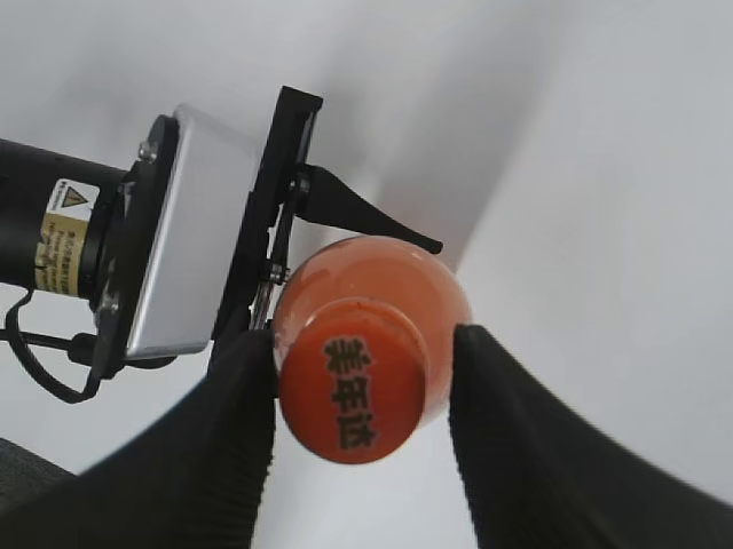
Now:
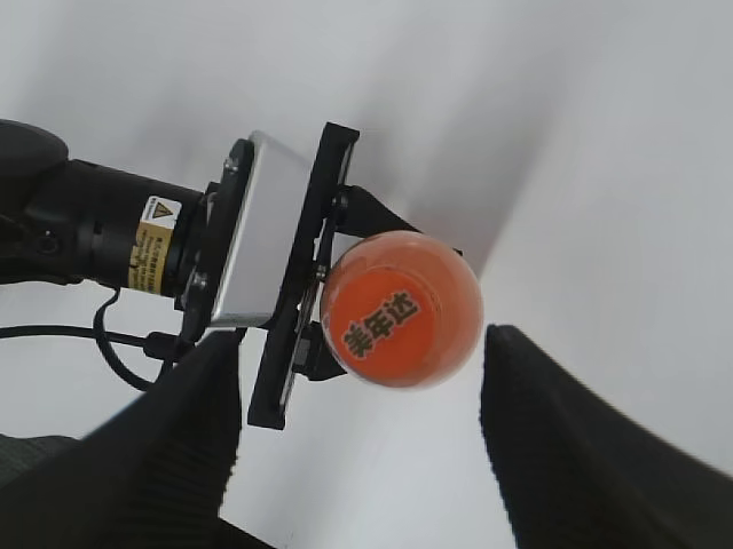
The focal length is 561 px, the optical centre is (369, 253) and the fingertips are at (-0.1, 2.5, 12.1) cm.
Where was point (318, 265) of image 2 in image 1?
[273, 265]
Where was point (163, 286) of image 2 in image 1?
[80, 288]
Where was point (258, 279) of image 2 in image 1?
[187, 302]
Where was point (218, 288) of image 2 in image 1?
[134, 316]
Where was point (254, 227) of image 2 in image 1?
[181, 234]
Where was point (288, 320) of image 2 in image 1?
[238, 325]
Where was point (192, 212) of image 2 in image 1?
[113, 199]
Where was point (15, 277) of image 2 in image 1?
out of view
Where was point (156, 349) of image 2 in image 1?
[85, 354]
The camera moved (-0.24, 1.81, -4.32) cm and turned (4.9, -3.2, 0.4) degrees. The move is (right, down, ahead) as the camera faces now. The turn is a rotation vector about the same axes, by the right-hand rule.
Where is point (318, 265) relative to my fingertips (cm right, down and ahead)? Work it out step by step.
Same point in image 1: (273, 265)
Lens distortion: small
Without the rotation = (273, 265) rotated by (-4.9, 3.2, -0.4) degrees = (305, 313)
Shift in y = 313 - 265 = 48 px
Pixels from centre = 313 - 253 = 60 px
Depth = (focal length * move down - pixels from centre * move ahead) / shift = (561 * 1.81 - 60 * (-4.32)) / 48 = (1015.41 - (-259.2)) / 48 = 1274.61 / 48 = 26.6 cm
Right of the camera = (x - centre x) * depth / focal length = (318 - 369) * 26.6 / 561 = -2.4 cm
Down from the camera = (y - centre y) * depth / focal length = (265 - 253) * 26.6 / 561 = 0.6 cm
From the fingertips = (right, down, depth) - fingertips = (-2.4, 0.6, 26.6) - (-0.1, 2.5, 12.1) = (-2.3, -1.9, 14.5) cm
If I closed now, would that point be between the fingertips? no
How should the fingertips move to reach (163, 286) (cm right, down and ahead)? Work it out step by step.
Same point in image 1: (80, 288)
Lens distortion: small
Without the rotation = (80, 288) rotated by (-4.9, 3.2, -0.4) degrees = (117, 337)
Shift in y = 337 - 286 = 51 px
Pixels from centre = 337 - 253 = 84 px
Depth = (focal length * move down - pixels from centre * move ahead) / shift = (561 * 1.81 - 84 * (-4.32)) / 51 = (1015.41 - (-362.88)) / 51 = 1378.29 / 51 = 27.0 cm
Right of the camera = (x - centre x) * depth / focal length = (163 - 369) * 27.0 / 561 = -9.9 cm
Down from the camera = (y - centre y) * depth / focal length = (286 - 253) * 27.0 / 561 = 1.6 cm
From the fingertips = (right, down, depth) - fingertips = (-9.9, 1.6, 27.0) - (-0.1, 2.5, 12.1) = (-9.8, -0.9, 14.9) cm
If I closed now, would that point be between the fingertips? no
